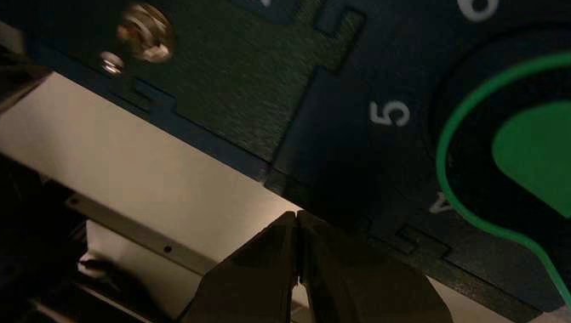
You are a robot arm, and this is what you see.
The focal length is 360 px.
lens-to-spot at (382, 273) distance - 84 millimetres
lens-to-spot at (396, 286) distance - 78 millimetres
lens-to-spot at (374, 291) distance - 76 millimetres
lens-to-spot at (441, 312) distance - 72 millimetres
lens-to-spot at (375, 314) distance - 71 millimetres
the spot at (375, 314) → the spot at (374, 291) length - 6 millimetres
